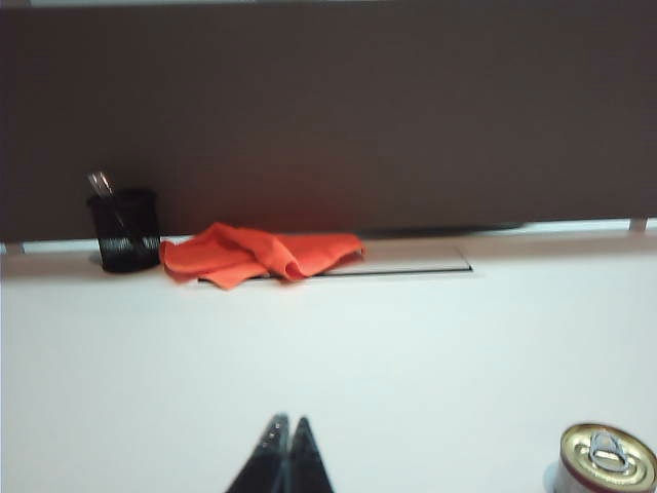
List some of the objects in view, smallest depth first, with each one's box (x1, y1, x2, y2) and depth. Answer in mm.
1. tin can: [554, 423, 657, 493]; 280 mm
2. black mesh pen holder: [87, 189, 160, 272]; 646 mm
3. orange cloth: [160, 223, 363, 290]; 683 mm

